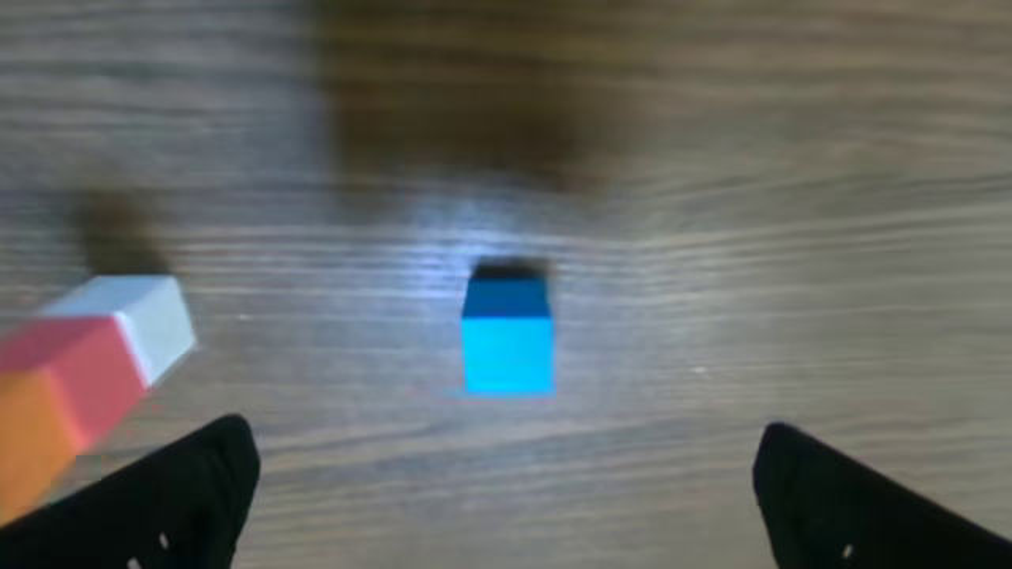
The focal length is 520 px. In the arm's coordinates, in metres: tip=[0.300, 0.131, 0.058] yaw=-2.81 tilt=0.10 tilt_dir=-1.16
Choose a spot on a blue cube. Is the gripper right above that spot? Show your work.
Blue cube: at (508, 345)
Where the gripper would land: (509, 328)
Gap right in the image ≈ 0.000 m
Gap up in the image ≈ -0.005 m
Image right, in the arm's axes = (cos(yaw), sin(yaw)) = (cos(-2.81), sin(-2.81)) = (-0.946, -0.326)
Image up, in the arm's axes = (-sin(yaw), cos(yaw)) = (0.326, -0.946)
Move = gap right × image right + gap up × image up = 0.000 × (-0.946, -0.326) + (-0.005) × (0.326, -0.946) = (-0.002, 0.005) m
New position = tip + move = (0.300, 0.131) + (-0.002, 0.005) = (0.298, 0.136) m
Distance to move = √((-0.002)² + 0.005²) = 0.005 m
Lined up (within 0.02 m)? 0.005 < 0.02, so yes
